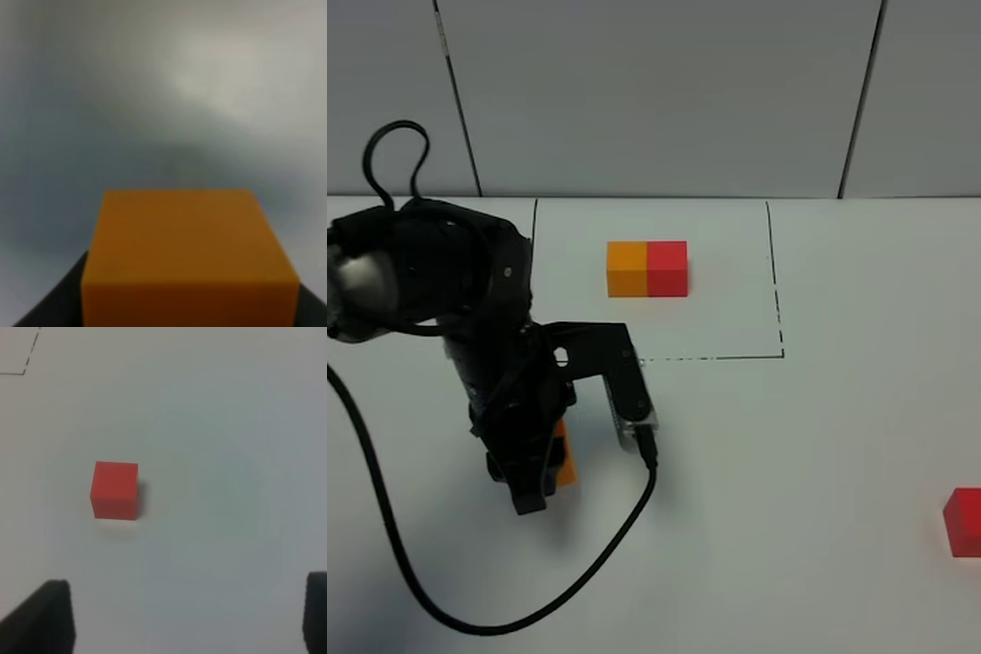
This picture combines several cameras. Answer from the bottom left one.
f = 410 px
### Can you tell how far the point at (177,593) is from the camera (millimetres)?
356

### how far is the red cube @ (114,491) from the point at (180,570) in real life
I need it in millimetres.
94

### Can you tell me whether the point at (269,460) or the point at (280,377) is closer to the camera?
point at (269,460)

### which is nearer, the point at (204,390) or the point at (180,570)
point at (180,570)

